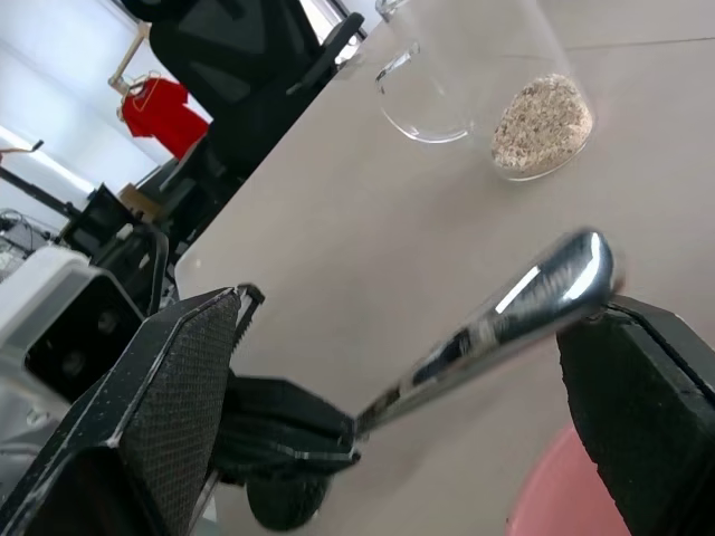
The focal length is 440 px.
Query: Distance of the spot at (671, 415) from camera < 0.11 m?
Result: Yep.
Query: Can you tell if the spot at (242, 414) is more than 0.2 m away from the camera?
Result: Nope.
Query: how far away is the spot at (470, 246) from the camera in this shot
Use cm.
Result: 25.6
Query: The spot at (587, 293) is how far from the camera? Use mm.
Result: 77
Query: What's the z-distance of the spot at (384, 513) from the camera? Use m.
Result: 0.194
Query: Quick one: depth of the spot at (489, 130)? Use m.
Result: 0.265
